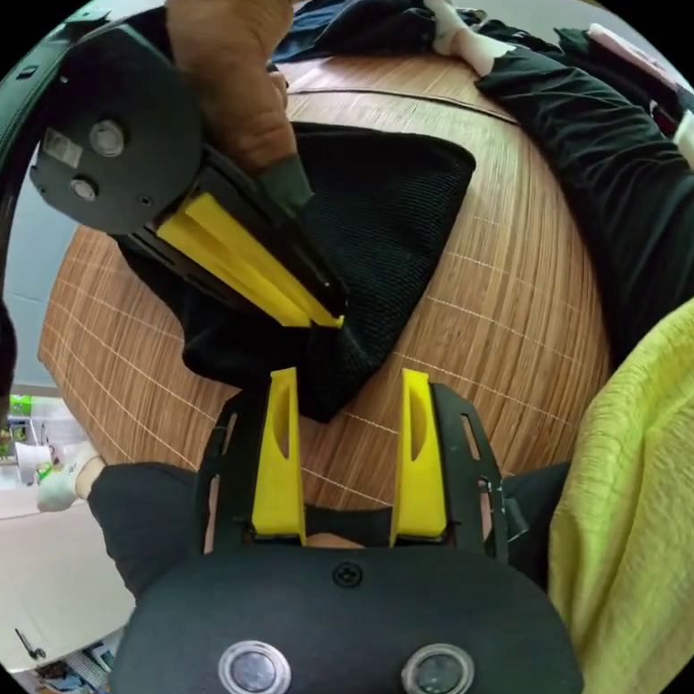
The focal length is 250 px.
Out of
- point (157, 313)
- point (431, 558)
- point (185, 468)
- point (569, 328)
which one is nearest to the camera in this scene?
point (431, 558)

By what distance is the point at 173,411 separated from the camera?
0.300 m

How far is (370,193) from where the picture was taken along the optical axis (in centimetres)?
23.4

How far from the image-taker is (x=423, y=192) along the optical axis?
0.761 ft

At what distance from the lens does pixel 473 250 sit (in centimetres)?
25.9

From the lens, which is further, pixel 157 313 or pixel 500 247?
pixel 157 313

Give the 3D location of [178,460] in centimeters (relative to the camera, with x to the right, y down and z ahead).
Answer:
(-23.8, 15.2, 28.7)

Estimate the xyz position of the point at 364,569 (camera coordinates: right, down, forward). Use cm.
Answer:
(0.4, 4.7, 4.1)

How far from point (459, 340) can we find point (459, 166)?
0.196 m

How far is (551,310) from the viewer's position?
0.234 meters

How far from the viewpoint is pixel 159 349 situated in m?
0.326

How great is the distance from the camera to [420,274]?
24.0 cm

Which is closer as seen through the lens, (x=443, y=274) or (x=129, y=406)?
(x=443, y=274)

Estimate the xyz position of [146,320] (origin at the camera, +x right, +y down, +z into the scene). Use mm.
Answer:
(-334, -53, 348)

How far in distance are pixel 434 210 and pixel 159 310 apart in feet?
1.336

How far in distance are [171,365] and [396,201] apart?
13.97 inches

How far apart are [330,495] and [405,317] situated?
19.9 cm

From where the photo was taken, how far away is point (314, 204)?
239mm

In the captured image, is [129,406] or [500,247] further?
[129,406]

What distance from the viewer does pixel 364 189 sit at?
0.770ft

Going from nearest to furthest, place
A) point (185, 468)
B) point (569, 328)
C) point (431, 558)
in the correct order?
point (431, 558) < point (569, 328) < point (185, 468)

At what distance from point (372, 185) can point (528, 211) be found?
208 millimetres

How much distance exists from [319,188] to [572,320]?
1.047 ft
